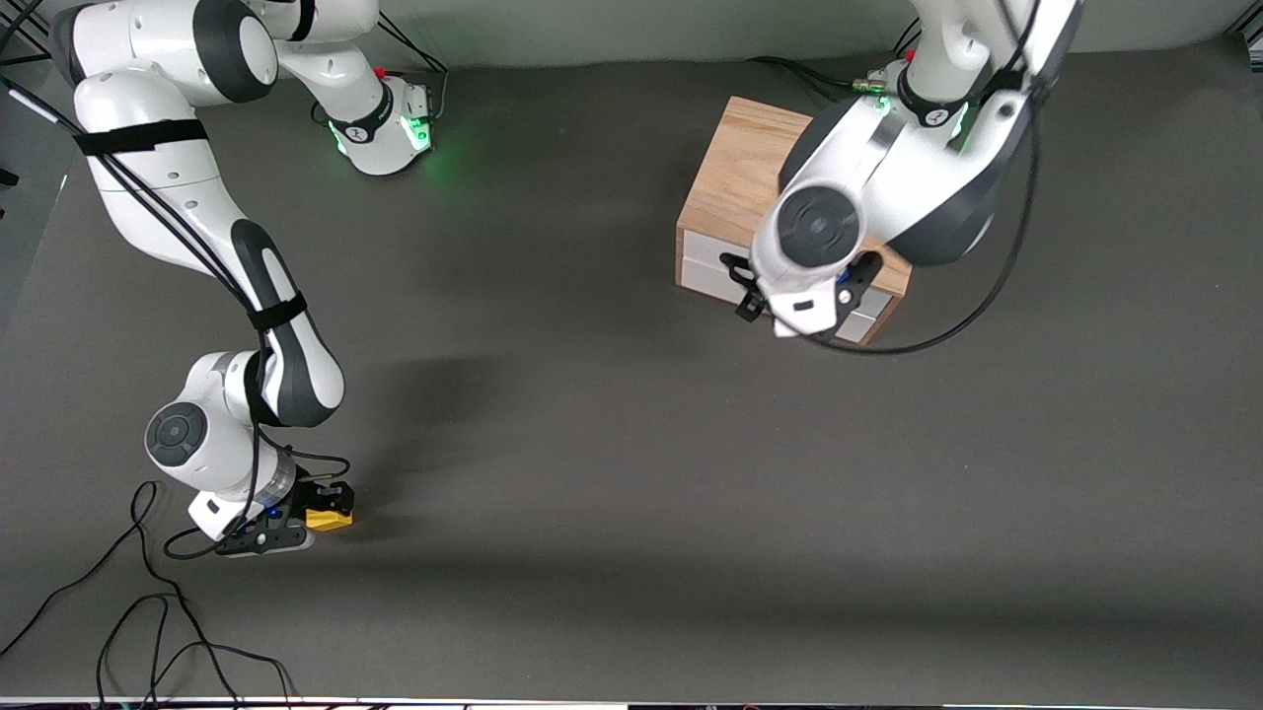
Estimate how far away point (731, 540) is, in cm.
100.0
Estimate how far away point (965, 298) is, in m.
1.123
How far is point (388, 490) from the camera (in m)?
1.042
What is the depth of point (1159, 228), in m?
1.152
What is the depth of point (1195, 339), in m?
1.074
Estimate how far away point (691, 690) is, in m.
0.929
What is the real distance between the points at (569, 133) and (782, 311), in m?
0.774
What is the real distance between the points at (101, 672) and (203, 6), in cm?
96.4
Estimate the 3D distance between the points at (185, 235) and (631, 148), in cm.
79.6
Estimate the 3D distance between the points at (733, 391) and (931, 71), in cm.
61.9
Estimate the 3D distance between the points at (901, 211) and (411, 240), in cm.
93.1
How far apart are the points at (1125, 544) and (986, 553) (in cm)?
20.7
